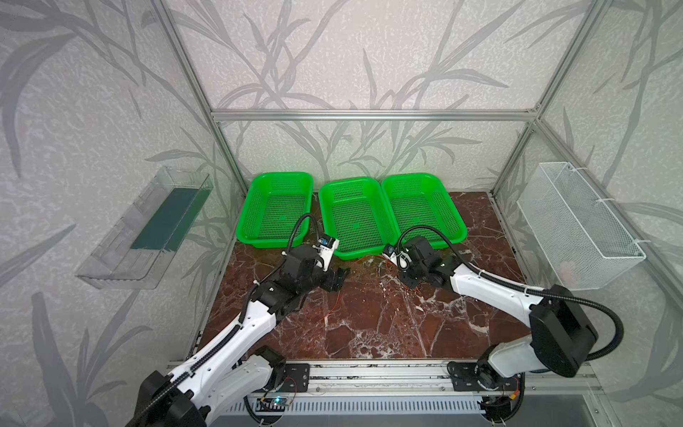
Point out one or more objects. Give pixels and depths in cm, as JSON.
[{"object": "aluminium frame", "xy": [536, 115], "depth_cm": 95.6}, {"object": "white wire mesh basket", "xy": [581, 251], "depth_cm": 78.1}]
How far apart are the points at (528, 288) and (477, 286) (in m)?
0.093
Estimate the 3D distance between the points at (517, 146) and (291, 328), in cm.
110.4
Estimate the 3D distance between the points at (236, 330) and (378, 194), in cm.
76.3
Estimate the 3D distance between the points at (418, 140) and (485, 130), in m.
0.263
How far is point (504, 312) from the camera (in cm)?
52.0
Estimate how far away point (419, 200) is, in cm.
119.5
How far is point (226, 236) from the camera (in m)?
1.111
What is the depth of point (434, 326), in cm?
85.1
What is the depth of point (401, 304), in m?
0.893
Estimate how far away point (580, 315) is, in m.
0.456
